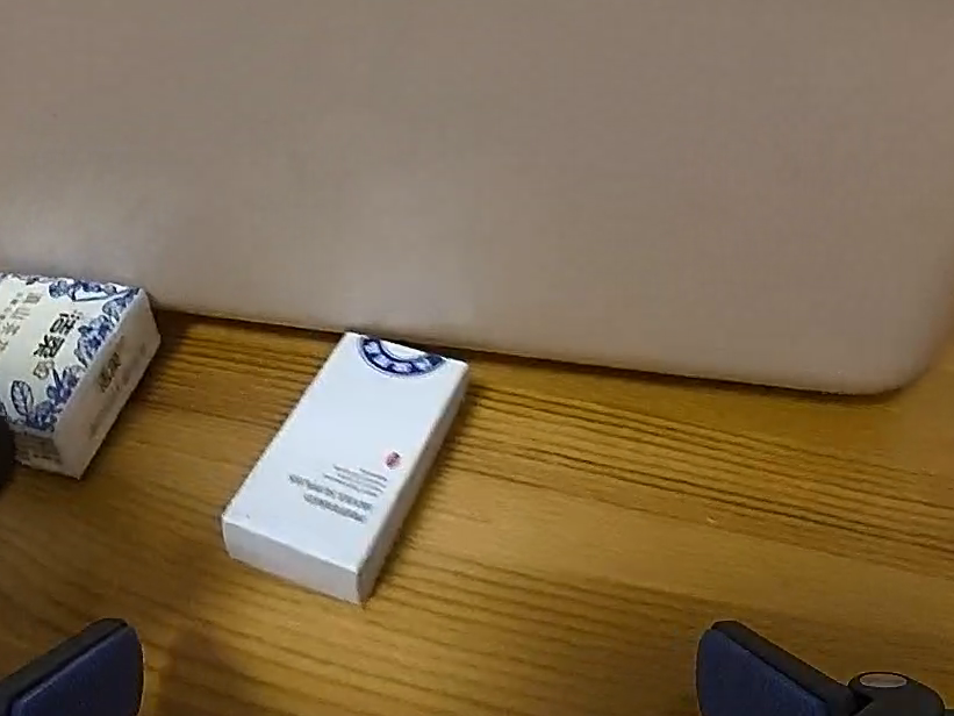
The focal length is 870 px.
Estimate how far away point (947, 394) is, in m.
0.204
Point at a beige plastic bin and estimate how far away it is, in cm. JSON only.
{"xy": [582, 65], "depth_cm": 13.4}
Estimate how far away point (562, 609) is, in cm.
17.0
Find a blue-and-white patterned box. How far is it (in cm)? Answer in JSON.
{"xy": [52, 353], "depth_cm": 19.0}
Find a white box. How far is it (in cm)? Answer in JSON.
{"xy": [317, 512], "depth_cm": 16.9}
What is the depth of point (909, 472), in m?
0.188
